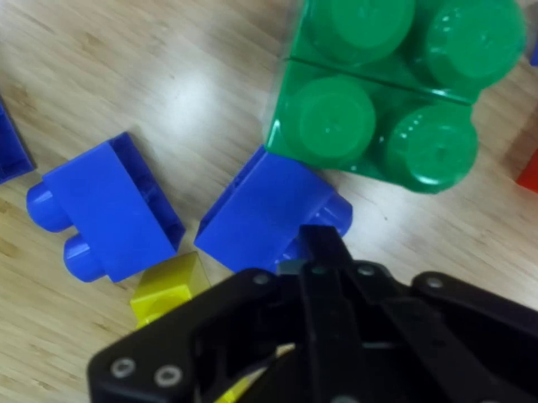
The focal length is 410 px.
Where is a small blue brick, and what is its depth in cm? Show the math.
Pixel: (98, 195)
Edge pixels: (70, 160), (137, 272)
Size in pixels = sqrt((137 - 70)**2 + (272 - 160)**2) = 131 px
Physical size ~ 6.2 cm
Distance = focal length * physical size / size in pixels = 410 * 6.2 / 131 = 19.4 cm
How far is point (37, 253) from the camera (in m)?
0.236
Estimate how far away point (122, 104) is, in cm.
20.9
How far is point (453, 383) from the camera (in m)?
0.074
